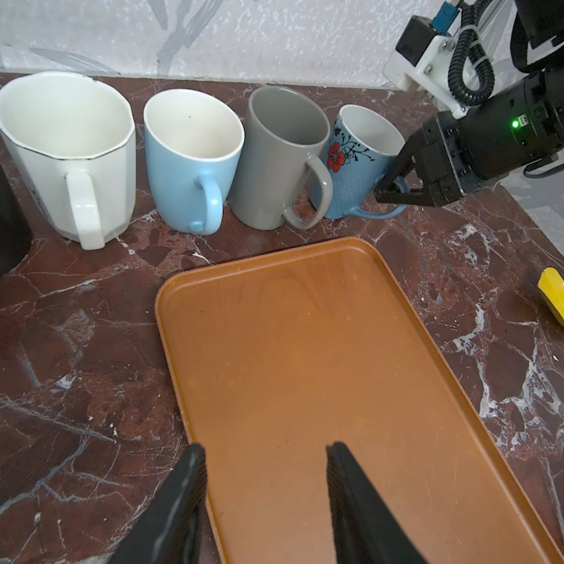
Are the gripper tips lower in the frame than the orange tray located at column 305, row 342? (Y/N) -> Y
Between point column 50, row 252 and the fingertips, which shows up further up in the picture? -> point column 50, row 252
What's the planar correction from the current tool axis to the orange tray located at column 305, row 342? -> right 1.6 in / down 4.0 in
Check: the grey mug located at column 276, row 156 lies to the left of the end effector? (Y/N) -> N
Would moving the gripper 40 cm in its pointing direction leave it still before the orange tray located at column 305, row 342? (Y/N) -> N
